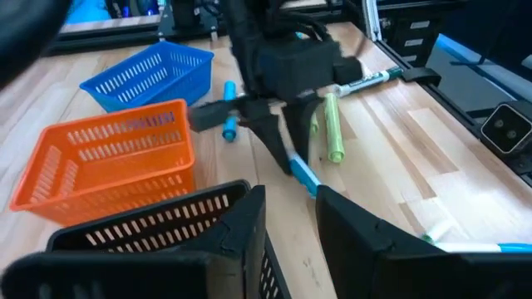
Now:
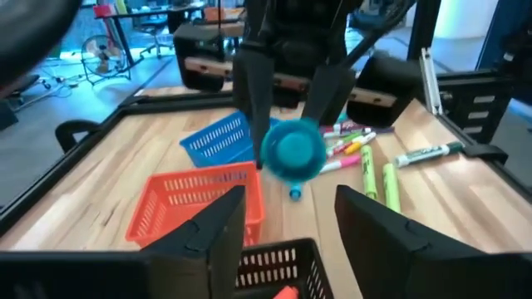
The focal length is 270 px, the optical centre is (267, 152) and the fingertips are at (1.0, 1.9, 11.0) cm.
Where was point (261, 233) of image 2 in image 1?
[193, 179]
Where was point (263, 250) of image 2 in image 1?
[189, 201]
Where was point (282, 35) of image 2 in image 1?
out of view
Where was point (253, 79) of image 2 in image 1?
out of view
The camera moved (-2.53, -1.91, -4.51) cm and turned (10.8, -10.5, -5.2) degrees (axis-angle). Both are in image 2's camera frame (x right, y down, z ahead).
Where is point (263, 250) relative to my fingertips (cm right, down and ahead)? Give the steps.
In image 1: (189, 201)
Lens distortion: small
Without the rotation = (189, 201) rotated by (-10.8, 10.5, 5.2) degrees = (232, 248)
Parallax in x = 232 − 263 = -31 px
Pixels from centre = 232 − 267 = -35 px
Depth = (focal length × move right − pixels from centre × move ahead) / parallax = (270 × (-2.53) − (-35) × (-4.51)) / (-31) = (-683.1 − 157.85) / (-31) = -840.95 / (-31) = 27.1 cm
Right of the camera = (x − centre x) × depth / focal length = (263 − 267) × 27.1 / 270 = -0.4 cm
Down from the camera = (y − centre y) × depth / focal length = (250 − 152) × 27.1 / 270 = 9.8 cm
From the fingertips = (right, down, depth) − fingertips = (-0.4, 9.8, 27.1) − (1.0, 1.9, 11.0) = (-1.4, 7.9, 16.1) cm
Between the fingers? no
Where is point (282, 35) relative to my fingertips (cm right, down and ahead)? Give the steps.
In image 1: out of view, so can't triangulate
Estimated depth ≈ 20.1 cm
Right of the camera = (x − centre x) × depth / focal length = (282 − 267) × 20.1 / 270 = 1.1 cm
Down from the camera = (y − centre y) × depth / focal length = (35 − 152) × 20.1 / 270 = -8.7 cm
From the fingertips = (right, down, depth) − fingertips = (1.1, -8.7, 20.1) − (1.0, 1.9, 11.0) = (0.1, -10.6, 9.1) cm
Between the fingers? no
